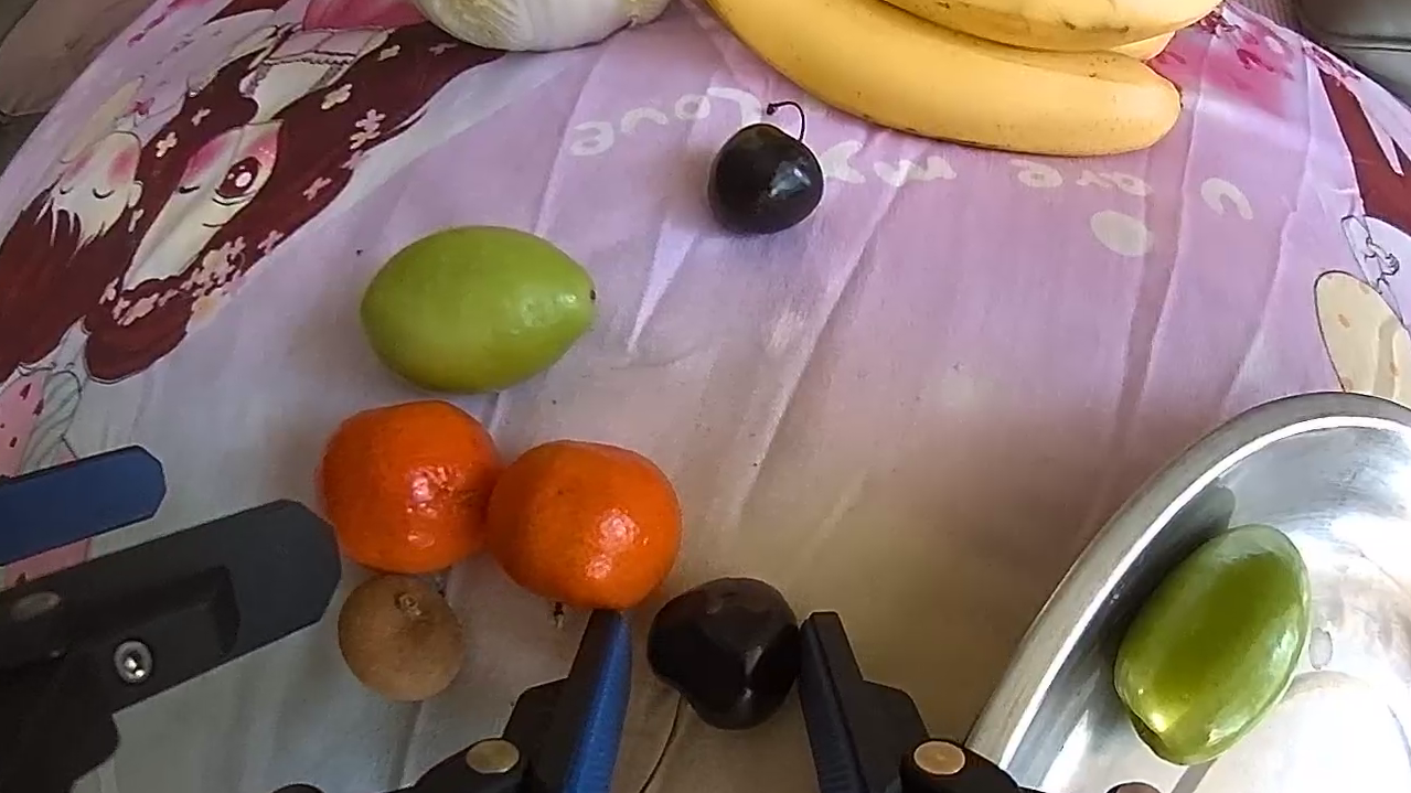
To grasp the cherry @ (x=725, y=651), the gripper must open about 1.1 inches.
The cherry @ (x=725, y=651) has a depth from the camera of 4.5 inches.
